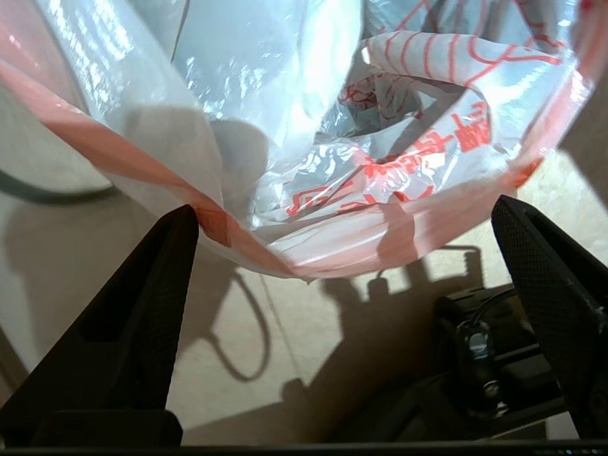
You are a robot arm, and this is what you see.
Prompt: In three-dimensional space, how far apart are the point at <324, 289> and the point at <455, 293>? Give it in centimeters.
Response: Best guess: 16.5cm.

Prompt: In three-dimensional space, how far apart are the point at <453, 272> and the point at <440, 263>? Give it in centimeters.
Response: Best guess: 2.2cm.

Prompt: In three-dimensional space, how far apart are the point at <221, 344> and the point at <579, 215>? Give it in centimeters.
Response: Best guess: 47.7cm.

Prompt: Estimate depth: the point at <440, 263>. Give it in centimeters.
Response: The depth is 51.6cm.

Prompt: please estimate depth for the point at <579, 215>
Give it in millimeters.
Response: Roughly 520mm.

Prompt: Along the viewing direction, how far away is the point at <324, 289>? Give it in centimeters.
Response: Roughly 50.3cm.

